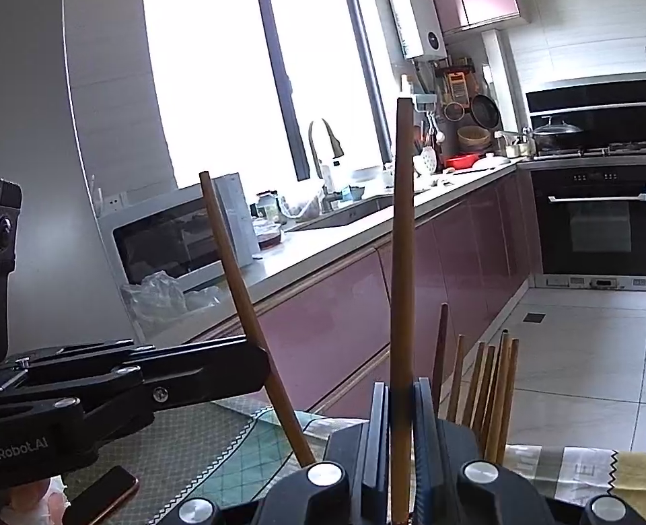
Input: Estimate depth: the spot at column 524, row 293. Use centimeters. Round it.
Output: Around 222 centimeters
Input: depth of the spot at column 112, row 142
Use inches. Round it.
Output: Around 46 inches
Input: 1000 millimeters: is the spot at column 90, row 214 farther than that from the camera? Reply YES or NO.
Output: NO
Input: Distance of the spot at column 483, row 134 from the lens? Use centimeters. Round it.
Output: Around 251 centimeters
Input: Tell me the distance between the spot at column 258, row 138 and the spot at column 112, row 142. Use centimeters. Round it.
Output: Around 71 centimeters
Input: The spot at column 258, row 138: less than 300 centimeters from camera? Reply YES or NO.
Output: YES
